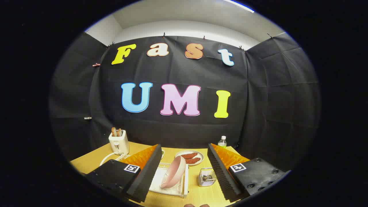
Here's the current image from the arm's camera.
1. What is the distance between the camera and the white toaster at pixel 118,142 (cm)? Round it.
45 centimeters
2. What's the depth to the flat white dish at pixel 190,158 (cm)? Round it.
56 centimeters
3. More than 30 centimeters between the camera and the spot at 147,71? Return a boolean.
true
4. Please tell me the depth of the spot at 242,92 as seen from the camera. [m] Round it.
0.90 meters
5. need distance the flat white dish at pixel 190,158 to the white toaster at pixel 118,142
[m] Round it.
0.49 meters
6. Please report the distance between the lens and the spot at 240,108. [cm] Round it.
90 centimeters
